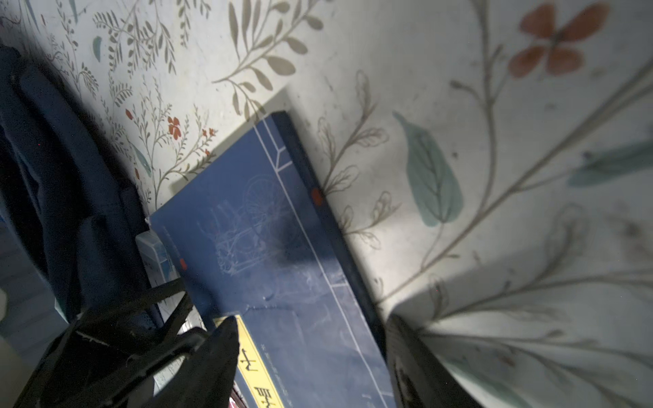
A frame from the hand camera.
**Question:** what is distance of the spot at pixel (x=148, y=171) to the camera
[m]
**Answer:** ~0.185 m

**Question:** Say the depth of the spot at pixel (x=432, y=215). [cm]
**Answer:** ~7.2 cm

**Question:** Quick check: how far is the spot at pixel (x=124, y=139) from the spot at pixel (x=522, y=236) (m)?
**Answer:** ~0.257 m

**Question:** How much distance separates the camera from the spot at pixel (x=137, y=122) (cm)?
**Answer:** ~16.9 cm

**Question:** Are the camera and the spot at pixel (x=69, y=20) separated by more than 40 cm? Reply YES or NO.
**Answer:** NO

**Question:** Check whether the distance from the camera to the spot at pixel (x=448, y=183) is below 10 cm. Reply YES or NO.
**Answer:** YES

